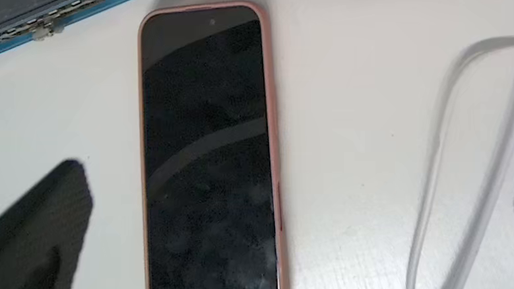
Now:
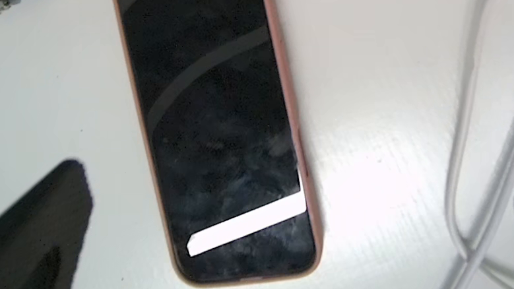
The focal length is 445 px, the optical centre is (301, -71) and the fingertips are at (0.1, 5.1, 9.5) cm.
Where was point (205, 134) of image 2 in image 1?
[195, 175]
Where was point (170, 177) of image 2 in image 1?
[158, 212]
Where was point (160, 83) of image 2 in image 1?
[165, 122]
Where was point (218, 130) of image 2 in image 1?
[208, 172]
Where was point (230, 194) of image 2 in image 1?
[209, 237]
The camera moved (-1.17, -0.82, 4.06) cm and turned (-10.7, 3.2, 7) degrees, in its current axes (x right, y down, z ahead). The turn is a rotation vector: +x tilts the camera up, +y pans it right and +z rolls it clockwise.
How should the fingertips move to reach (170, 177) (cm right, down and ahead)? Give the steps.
In image 1: (158, 212)
Lens distortion: small
Without the rotation = (158, 212) rotated by (10.7, -3.2, -7) degrees = (173, 125)
Parallax in y = 125 - 177 = -52 px
Pixels from centre = 125 - (-71) = 196 px
Depth = (focal length * move down - pixels from centre * move ahead) / parallax = (445 * (-0.82) - 196 * 4.06) / (-52) = (-364.9 - 795.76) / (-52) = -1160.66 / (-52) = 22.3 cm
Right of the camera ~ -6.6 cm
Down from the camera ~ 11.6 cm
From the fingertips = (right, down, depth) - fingertips = (-6.6, 11.6, 22.3) - (0.1, 5.1, 9.5) = (-6.7, 6.5, 12.8) cm
Between the fingers? no
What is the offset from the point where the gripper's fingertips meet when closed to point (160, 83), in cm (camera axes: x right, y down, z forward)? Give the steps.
In image 1: (165, 122)
Lens distortion: small, but non-square pixels can throw off triangulation
Estimated depth ~ 21.3 cm
Right of the camera ~ -6.7 cm
Down from the camera ~ 6.9 cm
From the fingertips = (right, down, depth) - fingertips = (-6.7, 6.9, 21.3) - (0.1, 5.1, 9.5) = (-6.8, 1.8, 11.8) cm
Between the fingers? no
